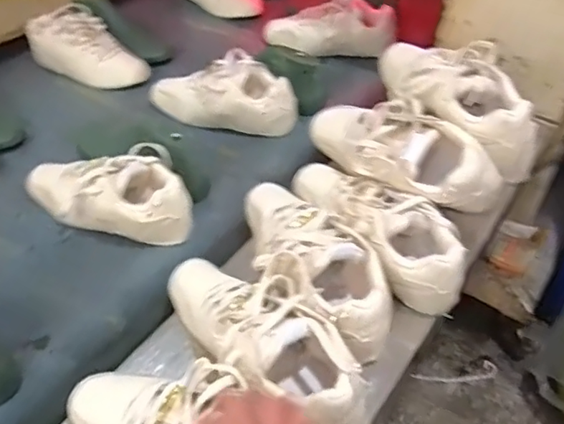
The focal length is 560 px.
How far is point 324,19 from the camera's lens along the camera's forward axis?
3.685ft

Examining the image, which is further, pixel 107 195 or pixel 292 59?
pixel 292 59

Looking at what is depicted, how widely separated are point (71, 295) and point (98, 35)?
1.883 feet

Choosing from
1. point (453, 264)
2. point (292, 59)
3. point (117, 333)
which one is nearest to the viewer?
point (453, 264)

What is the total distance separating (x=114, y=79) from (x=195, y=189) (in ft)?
1.292

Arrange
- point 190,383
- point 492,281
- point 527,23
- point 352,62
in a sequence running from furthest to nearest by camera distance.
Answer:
point 492,281 > point 352,62 > point 527,23 > point 190,383

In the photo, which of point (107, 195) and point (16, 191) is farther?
point (16, 191)

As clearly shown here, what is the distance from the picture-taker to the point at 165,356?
613 millimetres

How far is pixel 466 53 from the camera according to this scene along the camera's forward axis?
725 mm

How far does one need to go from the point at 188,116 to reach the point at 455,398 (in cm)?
103.5

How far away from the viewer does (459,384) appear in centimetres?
151.3

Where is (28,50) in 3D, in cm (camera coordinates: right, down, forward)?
(-52.6, -33.4, 114.6)

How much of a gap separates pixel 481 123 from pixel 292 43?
59.1cm

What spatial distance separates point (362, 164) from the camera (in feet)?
2.206

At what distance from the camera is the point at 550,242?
158.2 cm

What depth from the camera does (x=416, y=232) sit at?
67.2 cm

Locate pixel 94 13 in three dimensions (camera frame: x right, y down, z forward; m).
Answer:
(-0.377, -0.399, 1.112)

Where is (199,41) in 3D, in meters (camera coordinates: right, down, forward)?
(-0.184, -0.380, 1.238)

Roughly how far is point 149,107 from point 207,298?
1.810 feet

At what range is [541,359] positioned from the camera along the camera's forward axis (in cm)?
141.6

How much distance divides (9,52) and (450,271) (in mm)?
993

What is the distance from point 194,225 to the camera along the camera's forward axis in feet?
2.618
